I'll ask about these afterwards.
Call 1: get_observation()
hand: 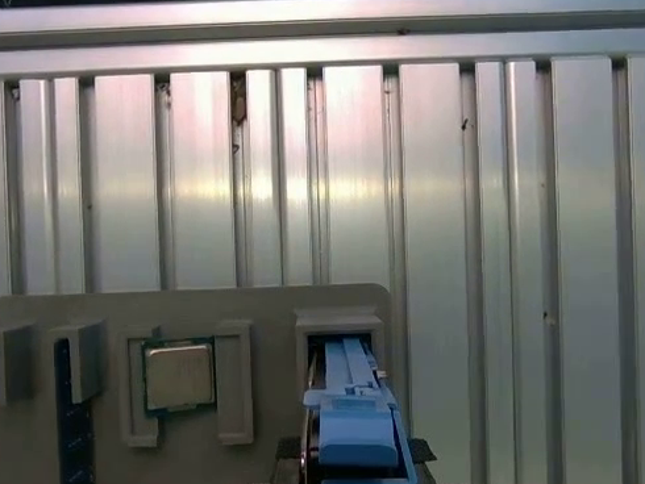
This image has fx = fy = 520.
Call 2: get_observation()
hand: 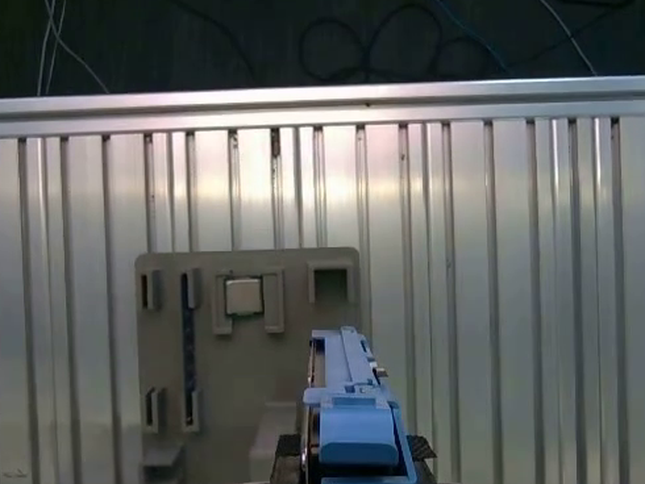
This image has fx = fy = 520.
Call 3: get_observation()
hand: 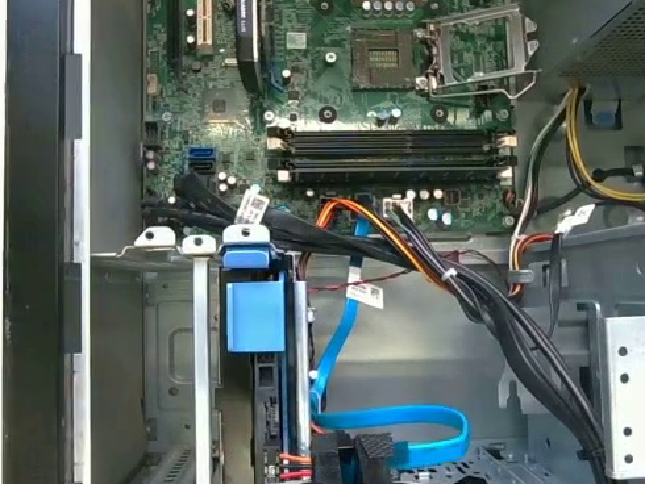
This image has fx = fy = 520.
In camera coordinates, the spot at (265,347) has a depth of 19.5 cm.
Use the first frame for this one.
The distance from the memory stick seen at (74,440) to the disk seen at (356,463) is 18.4 cm.
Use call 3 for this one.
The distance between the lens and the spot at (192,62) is 34.5 cm.
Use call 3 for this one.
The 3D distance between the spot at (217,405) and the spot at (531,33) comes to 29.6 cm.
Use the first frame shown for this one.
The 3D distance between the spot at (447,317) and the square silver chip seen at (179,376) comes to 13.9 cm.
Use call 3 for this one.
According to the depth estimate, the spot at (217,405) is 19.6 cm from the camera.
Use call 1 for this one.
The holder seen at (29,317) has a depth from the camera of 26.2 cm.
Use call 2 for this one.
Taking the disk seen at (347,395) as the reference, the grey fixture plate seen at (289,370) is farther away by 33.5 cm.
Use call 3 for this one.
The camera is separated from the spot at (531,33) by 33.6 cm.
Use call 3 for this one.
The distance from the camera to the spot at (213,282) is 20.3 cm.
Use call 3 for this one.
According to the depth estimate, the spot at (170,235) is 19.5 cm from the camera.
